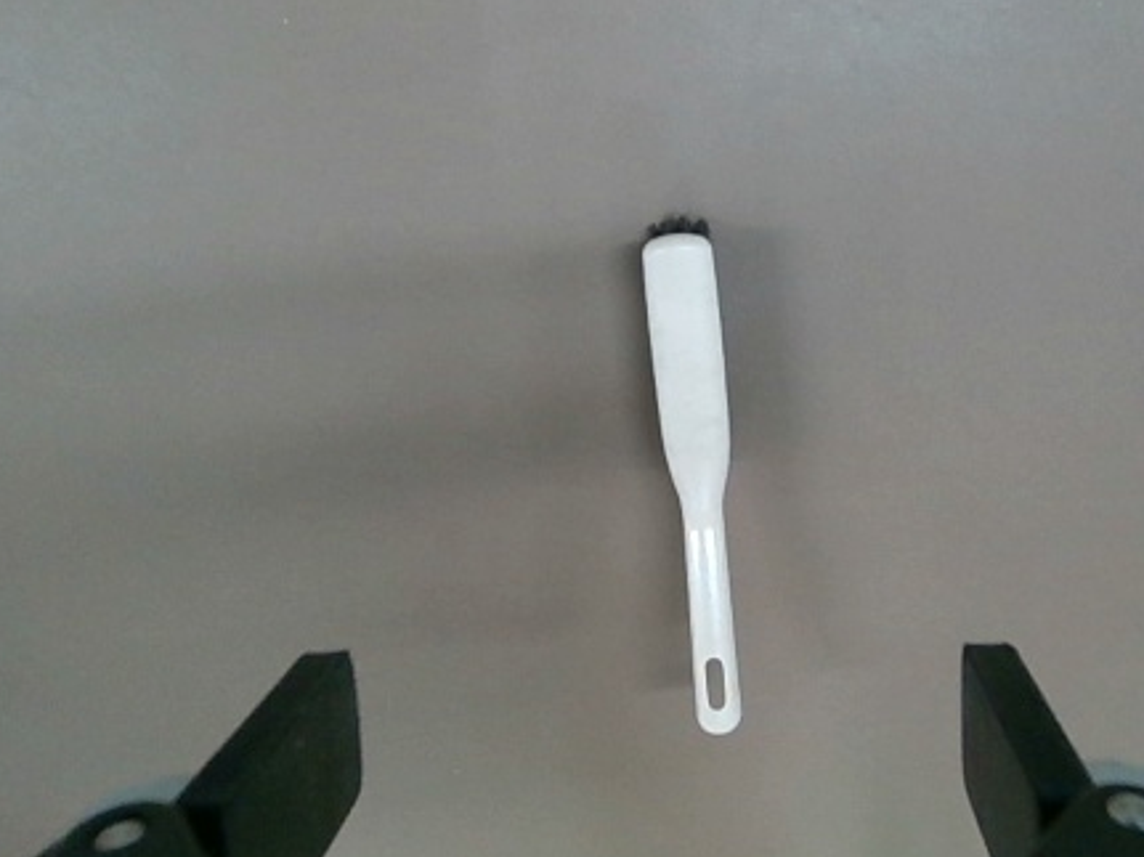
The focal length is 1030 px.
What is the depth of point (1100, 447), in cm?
62.8
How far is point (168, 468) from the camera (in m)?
0.624
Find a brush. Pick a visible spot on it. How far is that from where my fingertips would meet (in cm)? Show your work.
Where the fingertips would meet: pixel (660, 664), depth ≈ 16.4 cm
Brush: pixel (688, 362), depth ≈ 57.6 cm
Ahead = object depth − fingertip depth = 57.6 − 16.4 = 41.2 cm
Right of the fingertips ≈ -1.1 cm
Down from the fingertips ≈ -2.0 cm
Total distance = √(ahead² + right² + down²) = √(41.2² + (-1.1)² + (-2.0)²) = 41.3 cm
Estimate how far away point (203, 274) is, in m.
0.600
